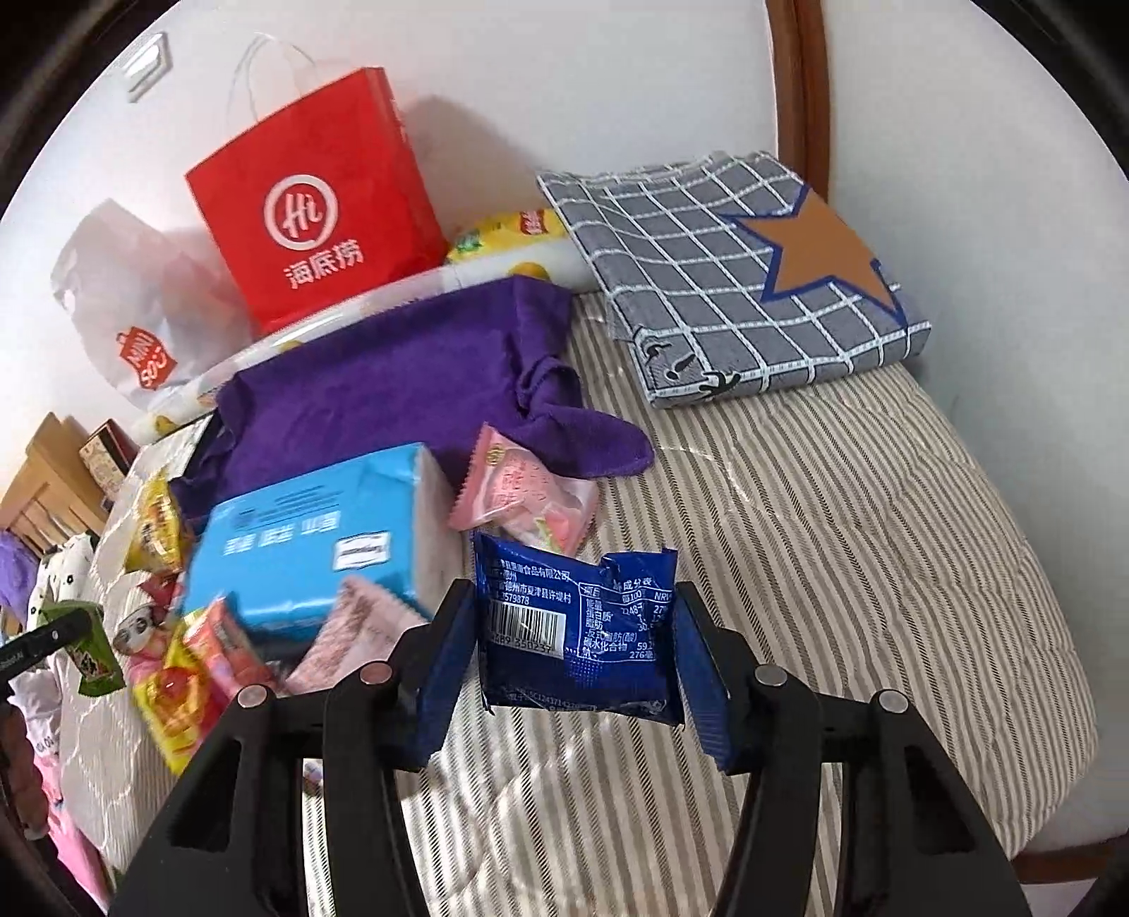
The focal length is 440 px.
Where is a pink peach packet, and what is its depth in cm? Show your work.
Location: (526, 498)
Edge pixels: (466, 475), (590, 521)
Apparent size = √((590 - 466)² + (521 - 475)²) = 132 px
Real size ≈ 6.5 cm
Distance from the camera = focal length × real size / apparent size = 440 × 6.5 / 132 = 21.7 cm
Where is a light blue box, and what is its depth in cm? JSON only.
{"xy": [311, 537], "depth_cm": 16.8}
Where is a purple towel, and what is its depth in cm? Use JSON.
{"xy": [396, 381], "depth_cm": 32.7}
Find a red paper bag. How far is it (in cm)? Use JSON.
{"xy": [311, 205], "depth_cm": 29.9}
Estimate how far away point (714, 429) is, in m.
0.253
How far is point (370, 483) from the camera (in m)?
0.184
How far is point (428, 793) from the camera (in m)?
0.146
